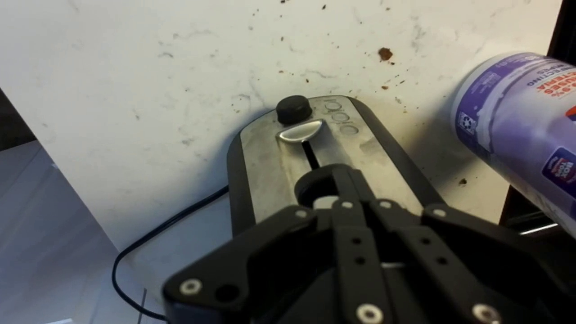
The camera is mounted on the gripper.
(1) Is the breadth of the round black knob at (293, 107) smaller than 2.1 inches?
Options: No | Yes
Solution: Yes
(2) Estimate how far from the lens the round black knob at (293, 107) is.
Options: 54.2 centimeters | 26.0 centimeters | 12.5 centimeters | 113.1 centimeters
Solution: 26.0 centimeters
